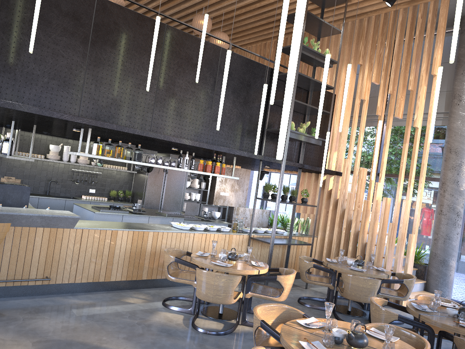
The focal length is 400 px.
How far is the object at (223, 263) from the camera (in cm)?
525.6
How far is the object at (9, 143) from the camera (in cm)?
659.4
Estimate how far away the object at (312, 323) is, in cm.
340.1
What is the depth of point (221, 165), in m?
7.369
